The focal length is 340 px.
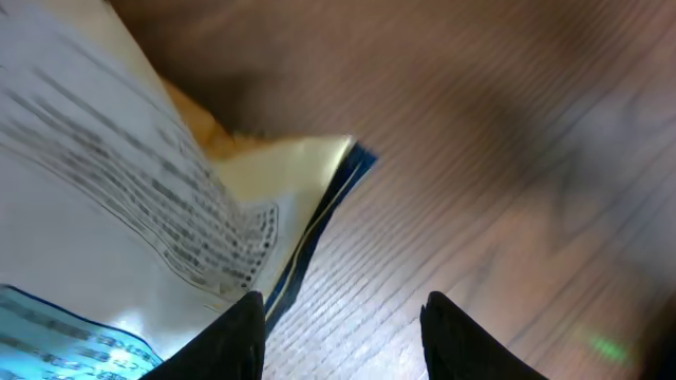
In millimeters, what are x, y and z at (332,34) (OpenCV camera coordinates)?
(-4, -70, 153)

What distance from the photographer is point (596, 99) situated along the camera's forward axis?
220mm

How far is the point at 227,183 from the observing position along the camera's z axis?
0.447ft

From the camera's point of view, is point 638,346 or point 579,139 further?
point 638,346

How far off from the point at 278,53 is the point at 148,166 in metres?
0.07

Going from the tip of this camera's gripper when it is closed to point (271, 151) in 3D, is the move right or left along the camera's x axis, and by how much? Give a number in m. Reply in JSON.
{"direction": "left", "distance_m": 0.028}

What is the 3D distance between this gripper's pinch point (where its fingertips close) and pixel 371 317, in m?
0.09

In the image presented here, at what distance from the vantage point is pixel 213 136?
141 millimetres

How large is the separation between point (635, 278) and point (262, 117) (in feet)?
0.97

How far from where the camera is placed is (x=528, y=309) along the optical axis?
219 millimetres

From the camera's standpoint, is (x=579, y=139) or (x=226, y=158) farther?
(x=579, y=139)

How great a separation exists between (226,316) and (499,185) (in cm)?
17.1

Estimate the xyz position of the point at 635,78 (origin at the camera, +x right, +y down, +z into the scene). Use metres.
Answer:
(0.201, -0.077, 0.232)

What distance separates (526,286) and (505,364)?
0.592 ft

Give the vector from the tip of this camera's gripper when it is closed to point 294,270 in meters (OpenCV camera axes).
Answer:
(-0.020, 0.003, 0.062)

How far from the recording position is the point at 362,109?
0.16 metres

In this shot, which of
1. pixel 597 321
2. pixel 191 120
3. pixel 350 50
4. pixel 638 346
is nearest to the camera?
pixel 191 120

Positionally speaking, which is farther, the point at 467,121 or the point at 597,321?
the point at 597,321

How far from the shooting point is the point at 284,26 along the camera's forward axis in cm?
14.6

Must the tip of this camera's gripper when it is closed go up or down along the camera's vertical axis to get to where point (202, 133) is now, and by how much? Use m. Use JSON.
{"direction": "up", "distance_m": 0.057}

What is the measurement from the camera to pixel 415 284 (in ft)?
0.61

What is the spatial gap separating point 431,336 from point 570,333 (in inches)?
8.60

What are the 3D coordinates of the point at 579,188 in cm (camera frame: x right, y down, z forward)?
(15.7, -0.2, 22.3)

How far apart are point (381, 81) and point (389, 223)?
0.07 meters

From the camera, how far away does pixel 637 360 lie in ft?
0.88

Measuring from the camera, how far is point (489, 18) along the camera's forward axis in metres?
0.18

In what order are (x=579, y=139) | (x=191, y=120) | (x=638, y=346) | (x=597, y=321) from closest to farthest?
(x=191, y=120) → (x=579, y=139) → (x=597, y=321) → (x=638, y=346)
